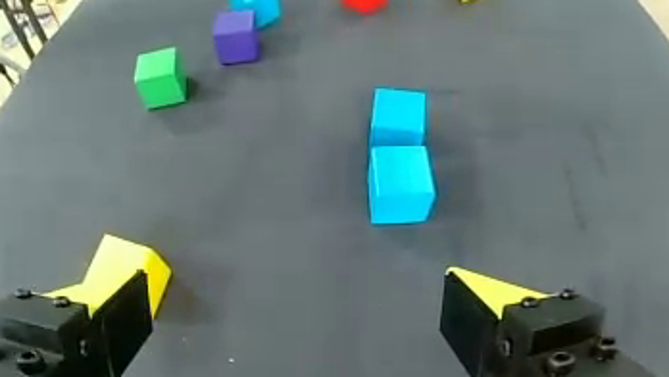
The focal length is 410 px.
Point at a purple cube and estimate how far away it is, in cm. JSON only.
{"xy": [235, 35], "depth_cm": 28.9}
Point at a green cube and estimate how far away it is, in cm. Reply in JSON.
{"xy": [158, 70], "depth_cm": 26.5}
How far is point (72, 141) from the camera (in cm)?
26.7
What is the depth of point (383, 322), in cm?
17.8
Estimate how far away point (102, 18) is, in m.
0.380
